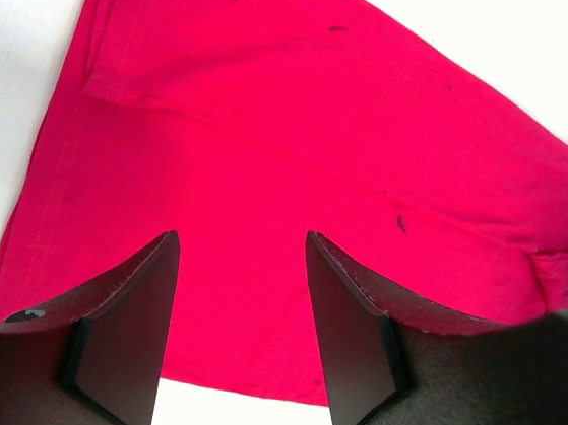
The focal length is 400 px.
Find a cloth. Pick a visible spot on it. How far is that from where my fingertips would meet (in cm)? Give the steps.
Where the fingertips would meet: pixel (240, 240), depth ≈ 14.9 cm
Cloth: pixel (241, 107), depth ≈ 27.0 cm
Forward = object depth - fingertip depth = 27.0 - 14.9 = 12.1 cm
Right of the fingertips ≈ -0.1 cm
Down from the fingertips ≈ -7.7 cm
Straight-line distance = √(forward² + right² + down²) = √(12.1² + (-0.1)² + (-7.7)²) = 14.3 cm
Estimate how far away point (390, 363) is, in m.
0.063
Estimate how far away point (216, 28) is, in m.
0.255
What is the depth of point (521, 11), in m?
0.342
